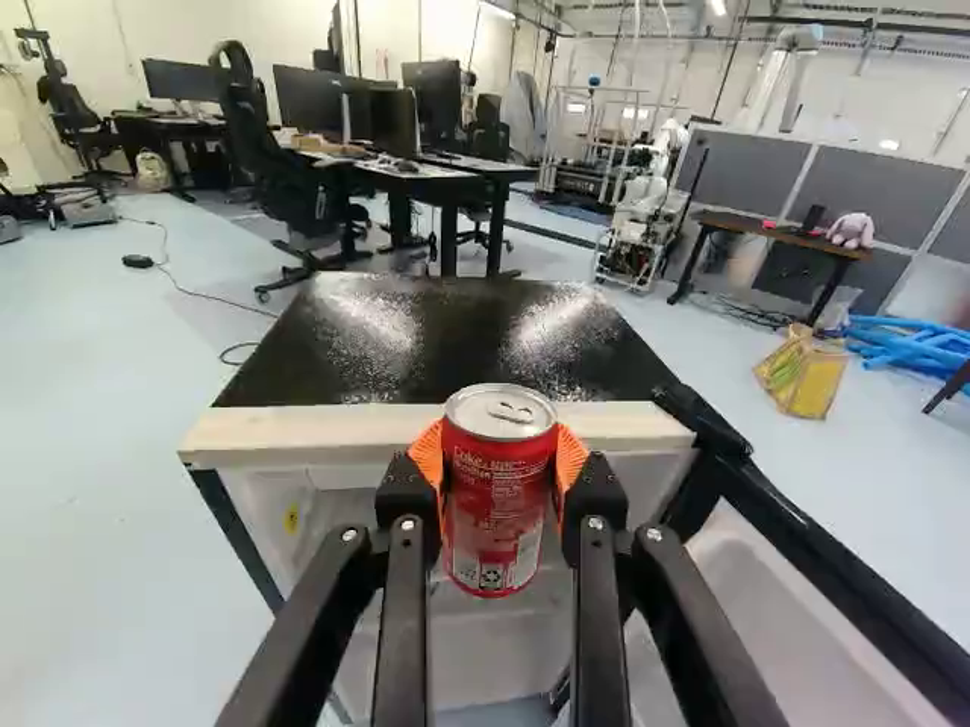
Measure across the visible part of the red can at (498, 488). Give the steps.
Physical span ≈ 11.4 cm
Edge pixels: (498, 383), (498, 597)
Span in the image = 597 − 383 = 214 px
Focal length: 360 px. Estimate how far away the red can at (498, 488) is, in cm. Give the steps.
Depth = focal length × physical span / span in the image = 360 × 11.4 / 214 = 19.2 cm
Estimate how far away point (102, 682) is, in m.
0.712
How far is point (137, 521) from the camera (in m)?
1.009
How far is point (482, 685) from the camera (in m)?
0.763
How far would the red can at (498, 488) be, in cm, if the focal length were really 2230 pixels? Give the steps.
Depth = focal length × physical span / span in the image = 2230 × 11.4 / 214 = 118.8 cm
